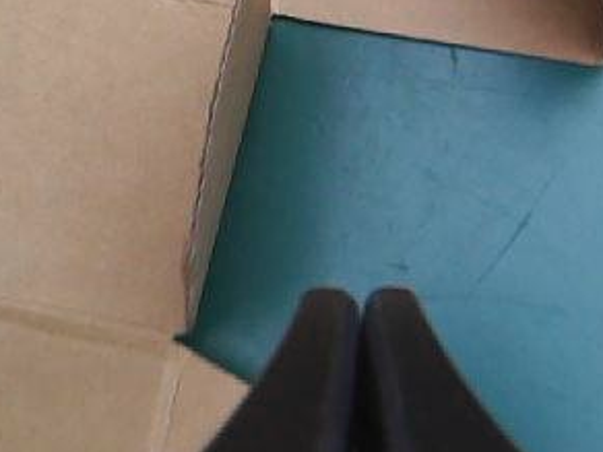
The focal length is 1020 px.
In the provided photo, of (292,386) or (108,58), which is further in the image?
(108,58)

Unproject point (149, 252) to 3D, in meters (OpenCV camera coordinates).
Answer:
(-0.045, 0.008, 0.307)

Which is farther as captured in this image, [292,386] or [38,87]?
[38,87]

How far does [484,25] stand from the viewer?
0.994ft

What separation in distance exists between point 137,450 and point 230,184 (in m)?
0.079

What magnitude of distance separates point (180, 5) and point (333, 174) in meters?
0.073

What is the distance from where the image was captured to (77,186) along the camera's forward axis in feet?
1.027

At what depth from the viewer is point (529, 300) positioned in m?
0.291

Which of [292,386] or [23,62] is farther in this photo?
[23,62]

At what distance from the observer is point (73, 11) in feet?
1.055

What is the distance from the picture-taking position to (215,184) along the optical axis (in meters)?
0.294

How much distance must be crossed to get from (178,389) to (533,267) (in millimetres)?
107

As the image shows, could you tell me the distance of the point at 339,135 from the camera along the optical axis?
0.305 meters

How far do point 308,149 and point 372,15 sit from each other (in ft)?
0.152

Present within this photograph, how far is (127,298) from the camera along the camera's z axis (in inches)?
12.06

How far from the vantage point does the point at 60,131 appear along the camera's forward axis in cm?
31.6

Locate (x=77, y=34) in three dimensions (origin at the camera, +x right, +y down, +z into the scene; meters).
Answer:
(-0.071, -0.060, 0.320)

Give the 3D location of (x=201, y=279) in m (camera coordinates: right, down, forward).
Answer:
(-0.029, 0.015, 0.302)

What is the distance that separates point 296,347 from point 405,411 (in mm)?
15

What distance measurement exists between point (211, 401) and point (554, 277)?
103mm

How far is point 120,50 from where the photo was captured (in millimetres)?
317
